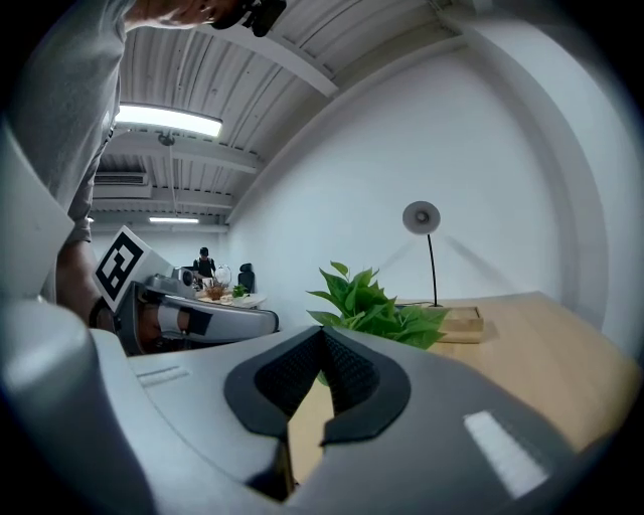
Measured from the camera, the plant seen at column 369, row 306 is 21.8 centimeters away.
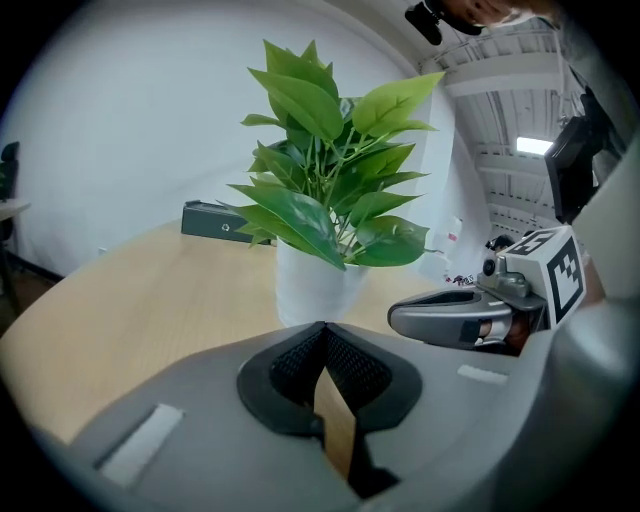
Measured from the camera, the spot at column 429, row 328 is 10.0 centimeters away.
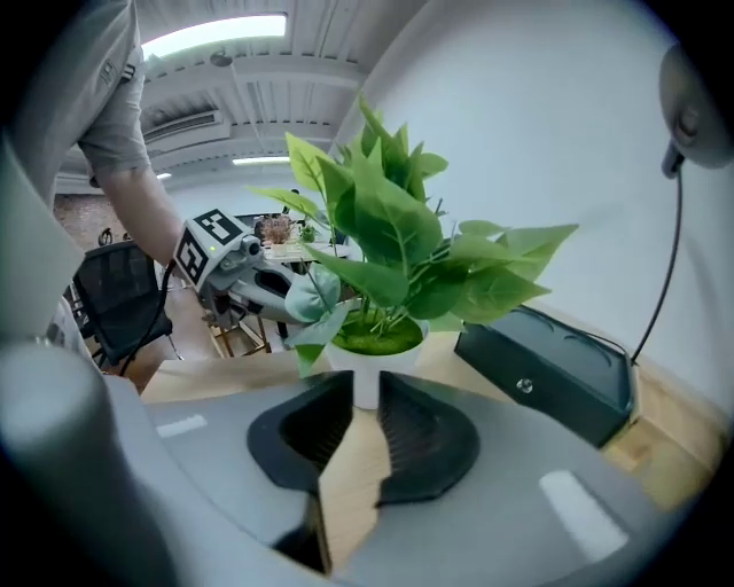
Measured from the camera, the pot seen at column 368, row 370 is 14.9 centimeters away.
